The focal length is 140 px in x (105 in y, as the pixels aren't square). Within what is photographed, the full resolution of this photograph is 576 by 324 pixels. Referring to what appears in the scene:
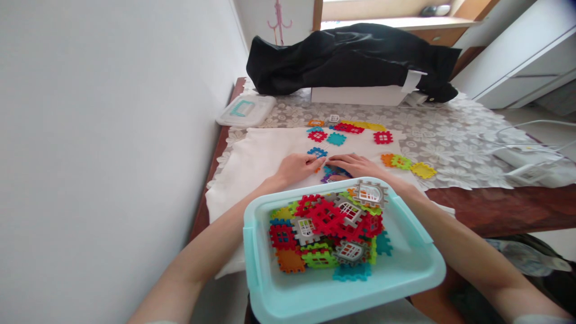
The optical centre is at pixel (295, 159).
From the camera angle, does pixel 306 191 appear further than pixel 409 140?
No

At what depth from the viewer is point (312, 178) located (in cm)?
37.6

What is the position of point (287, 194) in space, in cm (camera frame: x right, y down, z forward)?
(-1.3, 7.5, 23.0)

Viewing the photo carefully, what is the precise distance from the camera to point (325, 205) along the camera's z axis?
0.238 meters

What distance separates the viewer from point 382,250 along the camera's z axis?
9.70 inches

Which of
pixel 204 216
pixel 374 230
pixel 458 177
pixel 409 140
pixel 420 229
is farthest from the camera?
pixel 409 140

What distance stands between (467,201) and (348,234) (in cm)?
35.1

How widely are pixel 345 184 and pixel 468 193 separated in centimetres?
36.6

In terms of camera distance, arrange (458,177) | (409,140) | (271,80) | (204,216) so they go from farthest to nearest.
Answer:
(271,80) → (409,140) → (458,177) → (204,216)

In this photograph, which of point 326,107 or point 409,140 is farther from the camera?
point 326,107

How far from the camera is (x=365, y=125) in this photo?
49.1 cm

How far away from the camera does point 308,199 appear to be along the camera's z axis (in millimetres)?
240

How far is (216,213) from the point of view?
0.329m

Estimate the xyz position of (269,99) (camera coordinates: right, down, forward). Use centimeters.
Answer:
(-10.8, -33.8, 60.4)

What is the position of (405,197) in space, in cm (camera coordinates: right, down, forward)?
(20.5, 9.5, 26.5)

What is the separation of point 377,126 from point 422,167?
0.216 m

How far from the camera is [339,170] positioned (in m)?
0.392

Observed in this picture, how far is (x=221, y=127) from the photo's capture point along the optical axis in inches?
20.46

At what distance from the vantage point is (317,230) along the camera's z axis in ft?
0.747

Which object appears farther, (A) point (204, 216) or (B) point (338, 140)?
(B) point (338, 140)

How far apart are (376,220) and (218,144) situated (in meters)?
0.500

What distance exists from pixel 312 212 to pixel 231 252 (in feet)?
0.534

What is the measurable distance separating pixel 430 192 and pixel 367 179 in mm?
255
